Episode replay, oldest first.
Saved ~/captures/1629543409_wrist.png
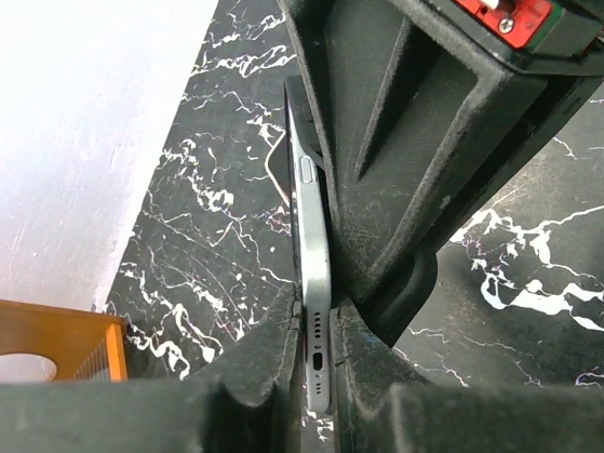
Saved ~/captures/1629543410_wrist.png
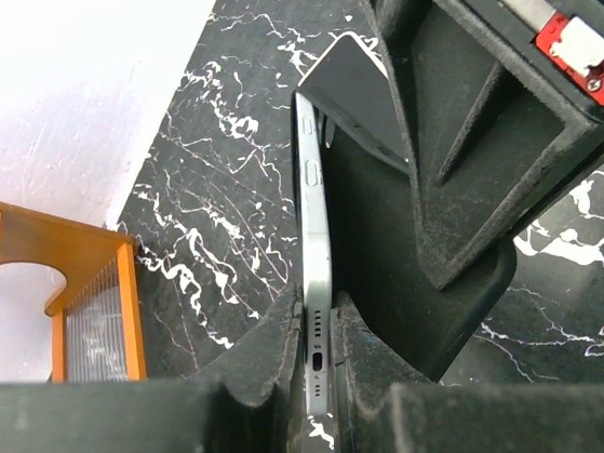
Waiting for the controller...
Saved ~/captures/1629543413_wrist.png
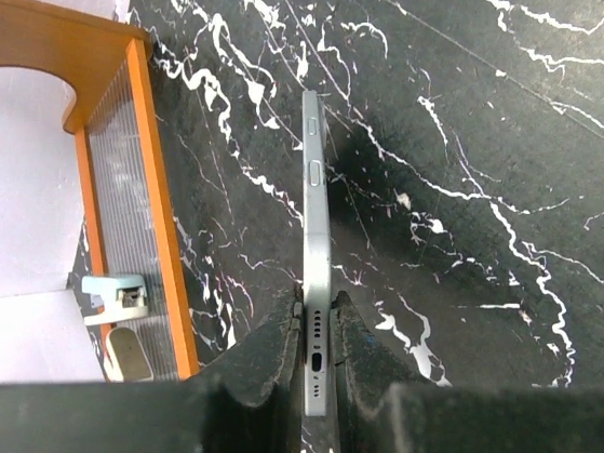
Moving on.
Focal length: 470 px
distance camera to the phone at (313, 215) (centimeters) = 13.7
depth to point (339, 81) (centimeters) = 25.4
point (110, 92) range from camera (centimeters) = 47.4
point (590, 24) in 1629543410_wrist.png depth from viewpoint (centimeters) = 7.6
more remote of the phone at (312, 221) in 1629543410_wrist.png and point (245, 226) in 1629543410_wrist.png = point (245, 226) in 1629543410_wrist.png
